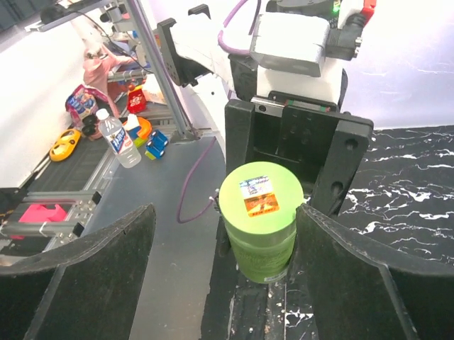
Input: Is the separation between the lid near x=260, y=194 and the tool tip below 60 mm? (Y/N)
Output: Y.
